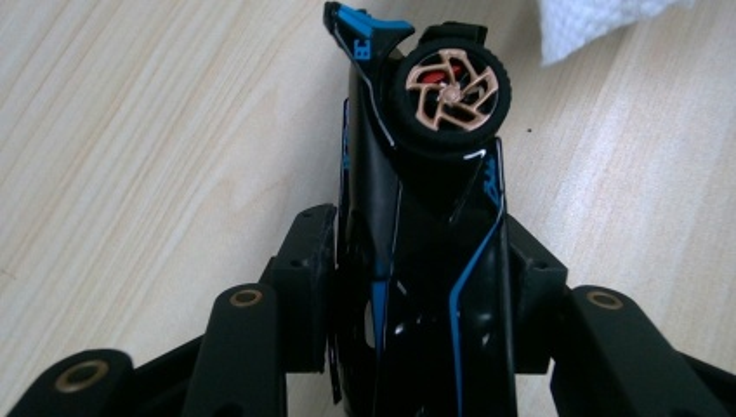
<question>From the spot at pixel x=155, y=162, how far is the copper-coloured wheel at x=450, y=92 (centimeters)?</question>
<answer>13.2 centimeters</answer>
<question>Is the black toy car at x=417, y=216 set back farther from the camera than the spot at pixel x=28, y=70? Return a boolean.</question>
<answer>False</answer>
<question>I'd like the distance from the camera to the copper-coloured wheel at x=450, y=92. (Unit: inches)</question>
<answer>Around 2.2 inches.</answer>
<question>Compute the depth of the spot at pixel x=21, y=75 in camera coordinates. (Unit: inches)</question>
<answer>It's roughly 6.5 inches from the lens.</answer>
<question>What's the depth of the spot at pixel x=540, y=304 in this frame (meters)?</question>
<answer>It's 0.072 meters away.</answer>
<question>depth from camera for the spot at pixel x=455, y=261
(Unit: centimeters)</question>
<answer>About 7.0 centimeters from the camera.</answer>
